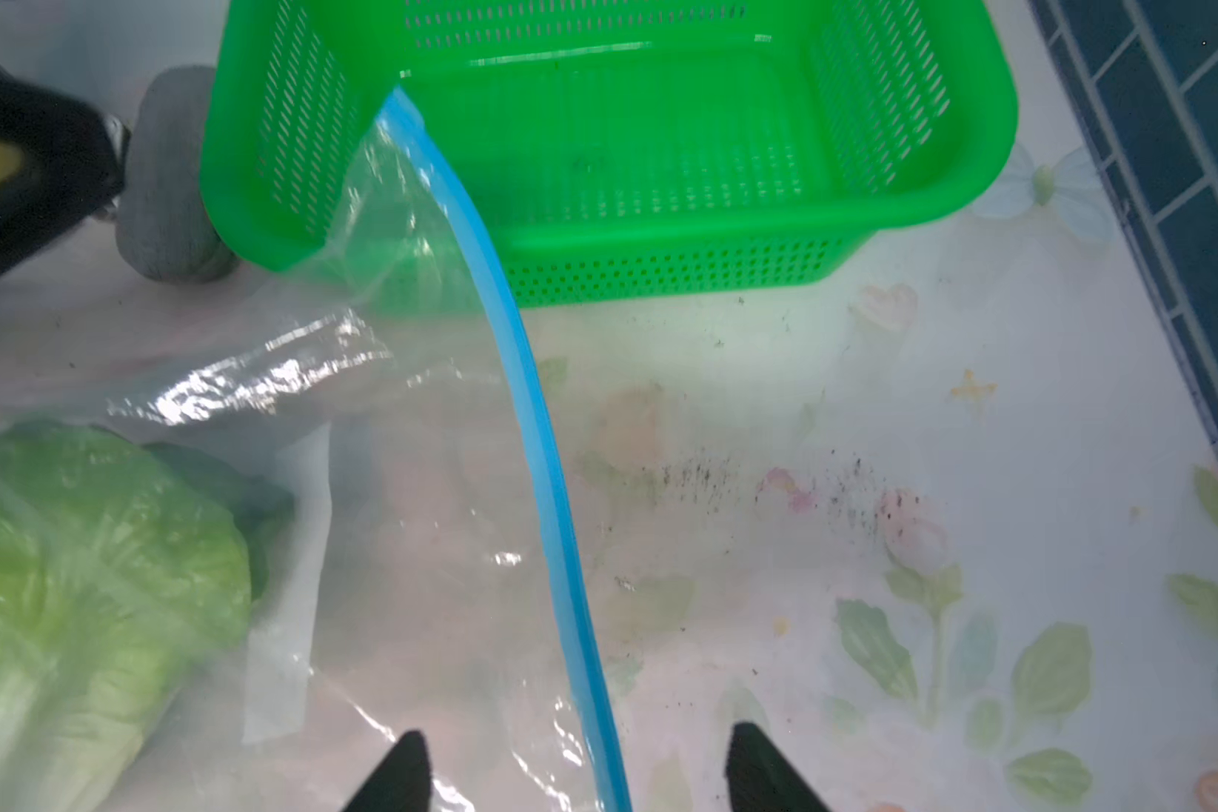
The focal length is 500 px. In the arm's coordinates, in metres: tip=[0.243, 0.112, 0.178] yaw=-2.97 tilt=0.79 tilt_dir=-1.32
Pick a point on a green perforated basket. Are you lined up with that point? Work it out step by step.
Green perforated basket: at (675, 146)
Going straight down, the gripper lands at: (575, 731)
Error right in the image: about 0.059 m
Error up in the image: about 0.322 m
Image right, in the arm's axes = (cos(yaw), sin(yaw)) = (cos(-2.97), sin(-2.97)) = (-0.985, -0.171)
Image up, in the arm's axes = (-sin(yaw), cos(yaw)) = (0.171, -0.985)
Move = error right * image right + error up * image up = 0.059 * (-0.985, -0.171) + 0.322 * (0.171, -0.985) = (-0.003, -0.327) m
Target = tip + move = (0.243, 0.112) + (-0.003, -0.327) = (0.240, -0.215) m
Length of the move = sqrt((-0.003)^2 + (-0.327)^2) = 0.327 m
Lined up (within 0.02 m)? 0.327 >= 0.02, so no
